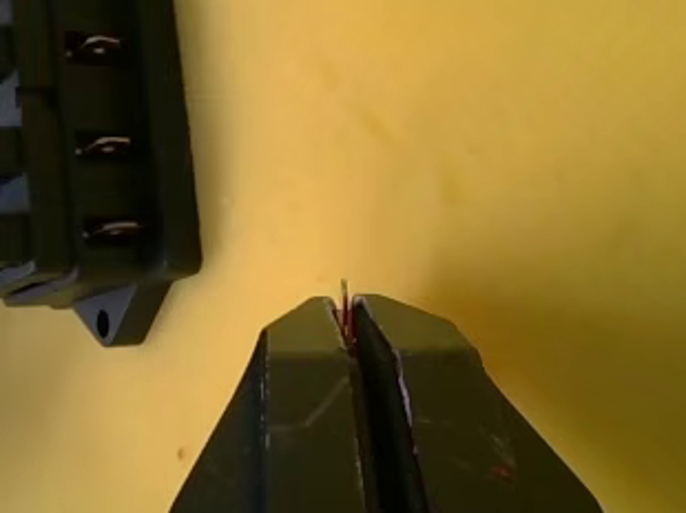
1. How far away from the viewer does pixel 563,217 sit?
~9.5 centimeters.
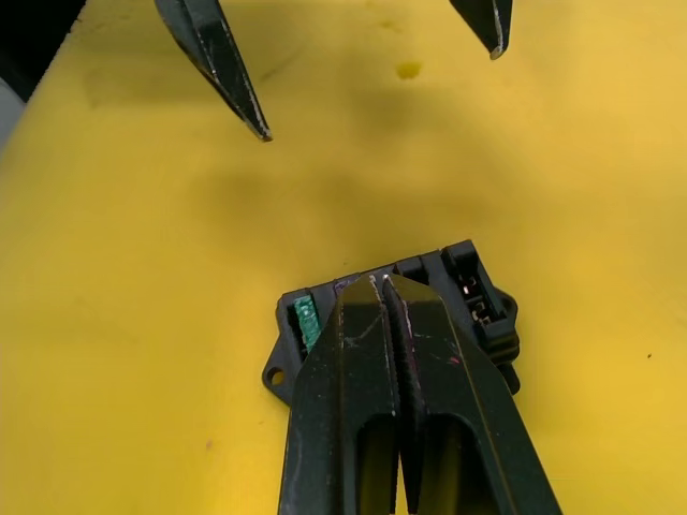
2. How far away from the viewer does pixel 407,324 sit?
~7.1 centimeters.
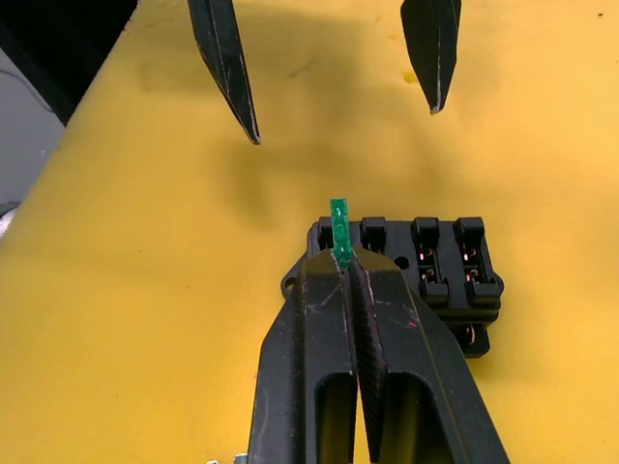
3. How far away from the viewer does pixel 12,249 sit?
~16.7 centimeters.
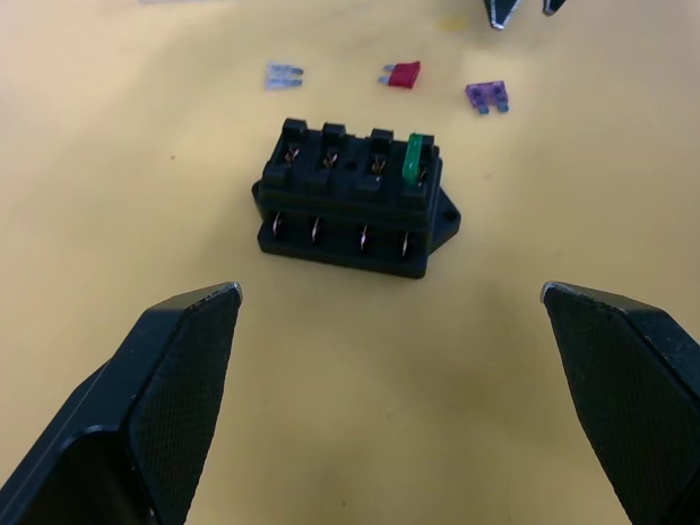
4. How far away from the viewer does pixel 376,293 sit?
~16.9 centimeters.
